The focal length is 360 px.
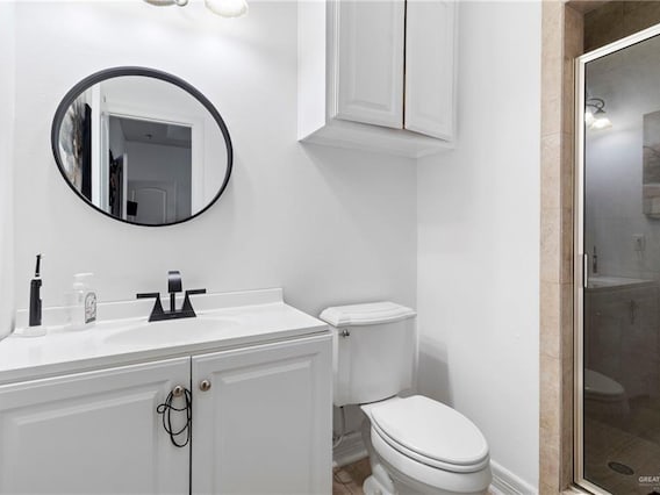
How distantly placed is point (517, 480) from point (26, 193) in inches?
89.4

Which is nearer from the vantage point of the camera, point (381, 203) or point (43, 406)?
point (43, 406)

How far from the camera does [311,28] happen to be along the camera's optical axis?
1601mm

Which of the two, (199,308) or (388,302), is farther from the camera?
(388,302)

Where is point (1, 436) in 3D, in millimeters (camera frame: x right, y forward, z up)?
(-804, 880, -462)

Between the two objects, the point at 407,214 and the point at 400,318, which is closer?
the point at 400,318

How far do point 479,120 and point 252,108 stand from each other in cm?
109

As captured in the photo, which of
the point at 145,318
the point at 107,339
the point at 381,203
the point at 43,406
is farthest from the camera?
the point at 381,203

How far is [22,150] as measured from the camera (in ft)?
4.14

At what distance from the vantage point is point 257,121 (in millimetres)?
1654

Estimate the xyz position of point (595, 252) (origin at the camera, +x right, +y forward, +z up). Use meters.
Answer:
(1.04, 1.38, -0.02)

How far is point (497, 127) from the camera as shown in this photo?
1.64 metres

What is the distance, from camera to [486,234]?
1702mm

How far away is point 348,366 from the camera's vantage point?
5.17 feet

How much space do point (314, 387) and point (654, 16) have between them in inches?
84.9

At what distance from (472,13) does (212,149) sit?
1.45 metres

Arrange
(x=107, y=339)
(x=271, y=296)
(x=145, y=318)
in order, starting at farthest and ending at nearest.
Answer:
(x=271, y=296)
(x=145, y=318)
(x=107, y=339)

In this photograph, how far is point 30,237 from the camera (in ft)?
4.19

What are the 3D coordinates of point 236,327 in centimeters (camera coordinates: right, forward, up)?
(-35, 133, -30)

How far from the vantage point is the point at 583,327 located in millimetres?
1416

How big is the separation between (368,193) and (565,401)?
4.18 feet

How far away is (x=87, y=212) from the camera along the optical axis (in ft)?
4.45

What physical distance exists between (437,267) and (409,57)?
1070mm
